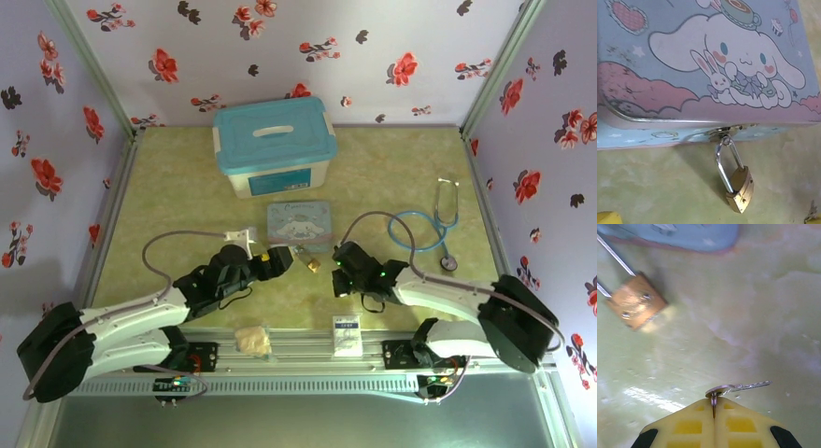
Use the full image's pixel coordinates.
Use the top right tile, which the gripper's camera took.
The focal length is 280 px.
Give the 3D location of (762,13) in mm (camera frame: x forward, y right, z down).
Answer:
(207, 40, -73)

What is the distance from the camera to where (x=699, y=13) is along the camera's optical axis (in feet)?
0.55

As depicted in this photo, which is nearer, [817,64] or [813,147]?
[813,147]

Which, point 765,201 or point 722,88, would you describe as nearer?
point 722,88

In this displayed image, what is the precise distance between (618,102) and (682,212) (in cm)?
11.3

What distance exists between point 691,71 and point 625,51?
3.4cm

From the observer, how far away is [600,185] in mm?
178

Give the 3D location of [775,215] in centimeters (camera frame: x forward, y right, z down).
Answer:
(25.4, 6.2, 9.8)

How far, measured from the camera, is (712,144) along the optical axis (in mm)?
234

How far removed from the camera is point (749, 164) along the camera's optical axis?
0.838ft

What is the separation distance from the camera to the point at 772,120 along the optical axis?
0.584ft

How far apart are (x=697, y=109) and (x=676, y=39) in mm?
38

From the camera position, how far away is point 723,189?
230mm

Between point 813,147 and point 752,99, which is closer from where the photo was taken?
point 752,99

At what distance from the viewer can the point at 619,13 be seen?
0.14 meters

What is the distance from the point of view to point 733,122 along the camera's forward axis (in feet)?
0.52

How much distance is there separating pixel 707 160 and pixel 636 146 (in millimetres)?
60

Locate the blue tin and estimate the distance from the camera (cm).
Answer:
(690, 44), 15.5 cm
